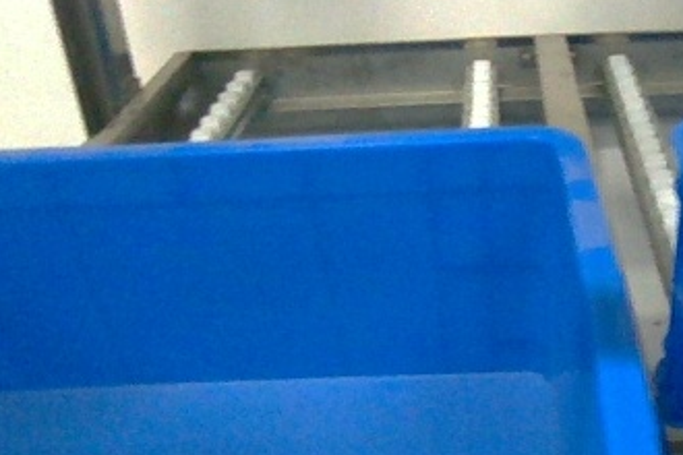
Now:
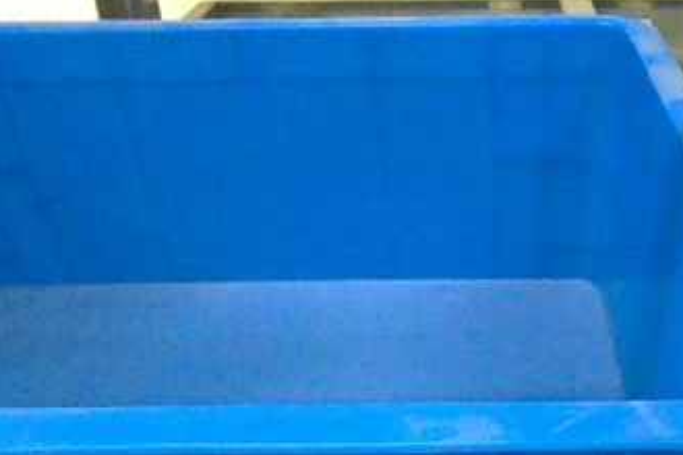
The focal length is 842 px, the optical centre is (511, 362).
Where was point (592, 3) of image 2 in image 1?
[567, 40]
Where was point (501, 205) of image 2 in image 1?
[448, 307]
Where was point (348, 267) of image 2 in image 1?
[302, 366]
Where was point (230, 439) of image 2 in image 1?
out of view
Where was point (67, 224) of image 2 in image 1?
[24, 335]
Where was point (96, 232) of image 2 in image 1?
[53, 342]
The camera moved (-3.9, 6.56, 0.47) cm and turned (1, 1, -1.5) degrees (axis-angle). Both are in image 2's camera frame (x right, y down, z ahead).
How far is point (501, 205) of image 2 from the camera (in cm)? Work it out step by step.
In image 1: (448, 307)
Lens distortion: small
Corrected for the turn = (448, 307) rotated by (-1, -1, 1.5) degrees = (435, 320)
Parallax in y = 320 - 205 = 115 px
Pixels from centre = 320 - 362 = -42 px
Depth = (focal length * move down - pixels from centre * move ahead) / parallax = (842 * 6.56 - (-42) * 0.47) / 115 = (5523.52 - (-19.74)) / 115 = 5543.26 / 115 = 48.2 cm
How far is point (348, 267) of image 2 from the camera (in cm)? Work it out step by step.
In image 1: (302, 366)
Lens distortion: small
Corrected for the turn = (302, 366) rotated by (-1, -1, 1.5) degrees = (286, 375)
Parallax in y = 375 - 267 = 108 px
Pixels from centre = 375 - 362 = 13 px
Depth = (focal length * move down - pixels from centre * move ahead) / parallax = (842 * 6.56 - 13 * 0.47) / 108 = (5523.52 - 6.11) / 108 = 5517.41 / 108 = 51.1 cm
